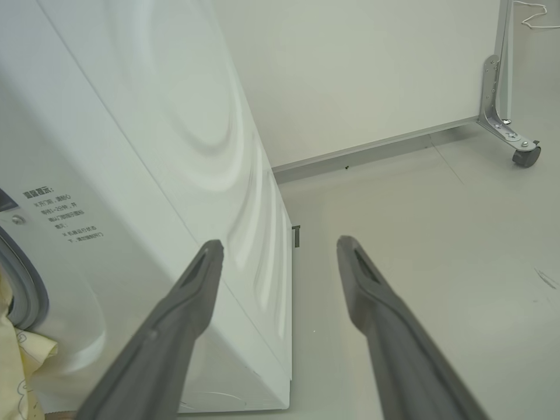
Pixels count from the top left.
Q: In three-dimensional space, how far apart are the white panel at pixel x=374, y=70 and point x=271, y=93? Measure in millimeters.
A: approx 263 millimeters
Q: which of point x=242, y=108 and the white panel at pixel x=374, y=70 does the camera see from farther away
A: That would be the white panel at pixel x=374, y=70.
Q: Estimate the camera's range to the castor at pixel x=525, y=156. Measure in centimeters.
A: The camera is 67 centimeters from the castor at pixel x=525, y=156.
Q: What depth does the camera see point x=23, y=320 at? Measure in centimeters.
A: Roughly 32 centimeters from the viewpoint.
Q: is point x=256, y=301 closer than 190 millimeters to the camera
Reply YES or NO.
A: NO
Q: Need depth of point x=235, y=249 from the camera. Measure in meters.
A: 0.36 meters from the camera.
